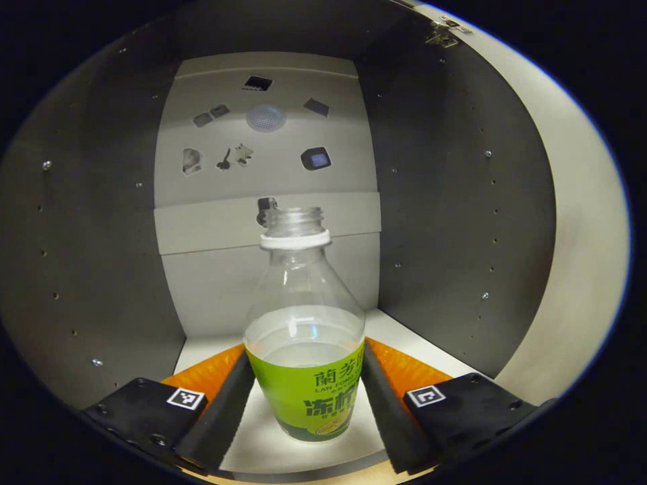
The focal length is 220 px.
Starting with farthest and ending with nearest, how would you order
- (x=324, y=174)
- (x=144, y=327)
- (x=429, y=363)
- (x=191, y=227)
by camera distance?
(x=324, y=174) → (x=191, y=227) → (x=429, y=363) → (x=144, y=327)

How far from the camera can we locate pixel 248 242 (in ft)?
0.885

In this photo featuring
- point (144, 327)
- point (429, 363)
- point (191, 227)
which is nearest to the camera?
point (144, 327)

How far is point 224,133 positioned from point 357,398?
40.0 cm

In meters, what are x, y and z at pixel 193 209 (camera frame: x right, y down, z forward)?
(-0.168, -0.049, 0.240)

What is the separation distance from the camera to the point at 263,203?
0.268 m

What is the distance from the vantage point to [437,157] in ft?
0.673

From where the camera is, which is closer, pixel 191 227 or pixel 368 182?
pixel 191 227

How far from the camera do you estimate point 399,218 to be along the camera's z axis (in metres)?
0.290

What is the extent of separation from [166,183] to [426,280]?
374 mm

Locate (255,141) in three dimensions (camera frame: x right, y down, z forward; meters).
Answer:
(-0.091, -0.161, 0.259)

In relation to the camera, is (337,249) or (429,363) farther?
(337,249)

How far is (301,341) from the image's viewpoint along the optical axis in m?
0.084

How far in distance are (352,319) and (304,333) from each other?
25mm

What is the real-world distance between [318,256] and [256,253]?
0.197 metres

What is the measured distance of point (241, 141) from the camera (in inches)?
9.92

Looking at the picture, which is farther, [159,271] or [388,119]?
[388,119]

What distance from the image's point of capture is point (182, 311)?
0.830 feet

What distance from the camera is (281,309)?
3.56 inches

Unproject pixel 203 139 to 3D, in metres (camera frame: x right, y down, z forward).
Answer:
(-0.162, -0.164, 0.233)

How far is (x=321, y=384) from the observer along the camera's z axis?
0.267 feet

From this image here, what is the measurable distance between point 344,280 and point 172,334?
27.2cm

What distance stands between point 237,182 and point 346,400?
11.27 inches
